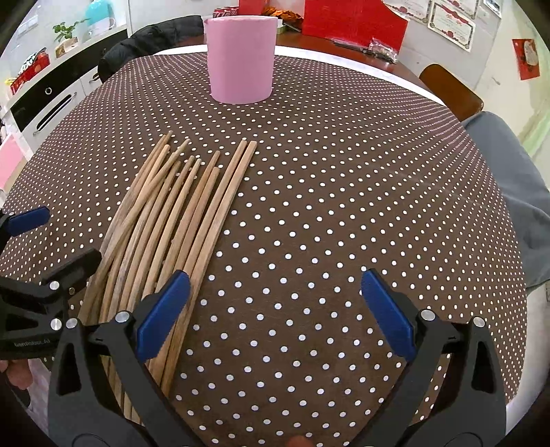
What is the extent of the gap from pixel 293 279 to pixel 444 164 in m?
0.250

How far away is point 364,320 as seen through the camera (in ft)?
0.369

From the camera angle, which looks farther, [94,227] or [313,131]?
[313,131]

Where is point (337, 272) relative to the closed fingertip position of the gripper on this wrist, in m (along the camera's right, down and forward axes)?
(0.039, 0.002, 0.001)

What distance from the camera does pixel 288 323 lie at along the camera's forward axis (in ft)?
0.365

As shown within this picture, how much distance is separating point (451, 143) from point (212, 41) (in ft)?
1.230

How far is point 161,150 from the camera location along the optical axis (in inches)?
7.12

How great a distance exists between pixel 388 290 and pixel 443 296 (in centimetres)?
9.3

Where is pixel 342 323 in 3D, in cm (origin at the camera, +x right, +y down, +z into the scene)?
(4.1, 6.7, 11.2)

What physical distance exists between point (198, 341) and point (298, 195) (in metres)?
0.124

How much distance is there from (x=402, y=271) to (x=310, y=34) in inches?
35.32

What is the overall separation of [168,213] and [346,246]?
131mm

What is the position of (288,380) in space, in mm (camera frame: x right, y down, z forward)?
(7, 94, 91)

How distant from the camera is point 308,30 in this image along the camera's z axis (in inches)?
23.92

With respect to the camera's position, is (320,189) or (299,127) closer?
(320,189)

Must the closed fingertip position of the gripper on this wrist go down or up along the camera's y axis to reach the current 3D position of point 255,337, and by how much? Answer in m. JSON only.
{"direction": "down", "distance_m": 0.035}

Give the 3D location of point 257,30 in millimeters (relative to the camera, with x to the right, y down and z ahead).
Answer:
(-18, -188, 158)

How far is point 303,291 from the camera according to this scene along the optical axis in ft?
0.401

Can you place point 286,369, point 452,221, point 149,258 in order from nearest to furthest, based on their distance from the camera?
1. point 286,369
2. point 149,258
3. point 452,221

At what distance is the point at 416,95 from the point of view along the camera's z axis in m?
0.341

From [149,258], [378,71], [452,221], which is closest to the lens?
[149,258]

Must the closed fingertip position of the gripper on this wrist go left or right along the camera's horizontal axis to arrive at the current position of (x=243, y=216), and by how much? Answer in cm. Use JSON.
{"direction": "left", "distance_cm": 2.4}

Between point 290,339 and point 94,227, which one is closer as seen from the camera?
point 290,339

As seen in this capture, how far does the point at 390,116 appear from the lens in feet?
0.830

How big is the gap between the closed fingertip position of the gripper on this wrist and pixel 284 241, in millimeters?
21

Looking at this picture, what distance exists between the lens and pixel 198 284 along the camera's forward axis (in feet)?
0.388

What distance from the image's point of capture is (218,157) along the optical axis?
0.585 feet
